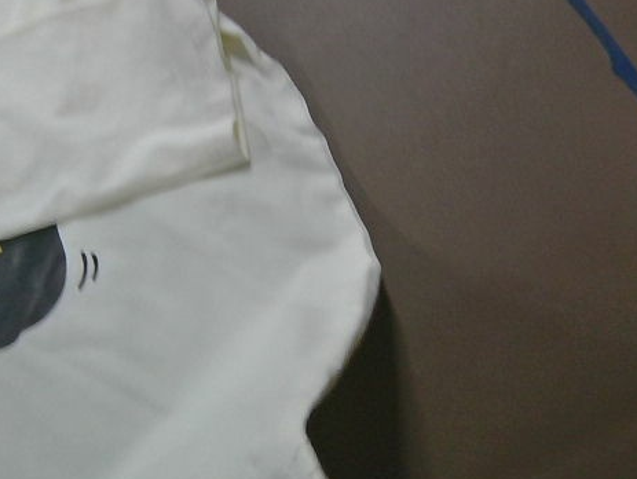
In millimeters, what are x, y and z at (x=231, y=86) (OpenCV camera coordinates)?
(-50, -89, 362)

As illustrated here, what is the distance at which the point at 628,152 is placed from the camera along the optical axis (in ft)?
1.041

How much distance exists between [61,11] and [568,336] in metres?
0.349

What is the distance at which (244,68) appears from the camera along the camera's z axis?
14.25 inches

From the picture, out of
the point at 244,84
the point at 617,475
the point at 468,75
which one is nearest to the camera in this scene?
the point at 617,475

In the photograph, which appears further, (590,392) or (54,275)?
(54,275)

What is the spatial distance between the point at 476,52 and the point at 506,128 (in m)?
0.045

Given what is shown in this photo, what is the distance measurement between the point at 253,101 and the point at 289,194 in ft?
0.196

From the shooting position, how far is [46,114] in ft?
1.249

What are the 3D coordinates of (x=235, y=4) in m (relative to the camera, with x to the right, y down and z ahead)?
(-0.049, -0.139, 0.370)

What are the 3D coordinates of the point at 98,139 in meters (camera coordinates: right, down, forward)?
(-0.132, -0.060, 0.371)

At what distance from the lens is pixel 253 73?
0.360 metres

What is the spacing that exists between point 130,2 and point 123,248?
0.502ft

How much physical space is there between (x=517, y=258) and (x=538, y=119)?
0.236 feet

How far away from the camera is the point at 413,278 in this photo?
1.078 ft

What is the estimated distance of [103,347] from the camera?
35.1cm

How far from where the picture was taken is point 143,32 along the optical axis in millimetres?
375

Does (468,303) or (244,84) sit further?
(244,84)

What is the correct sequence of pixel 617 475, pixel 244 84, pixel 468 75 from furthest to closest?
pixel 244 84 > pixel 468 75 > pixel 617 475

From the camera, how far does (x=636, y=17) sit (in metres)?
0.325

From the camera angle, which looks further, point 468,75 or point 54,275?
point 54,275

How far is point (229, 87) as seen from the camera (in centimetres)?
36.2

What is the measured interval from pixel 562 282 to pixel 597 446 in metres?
0.075
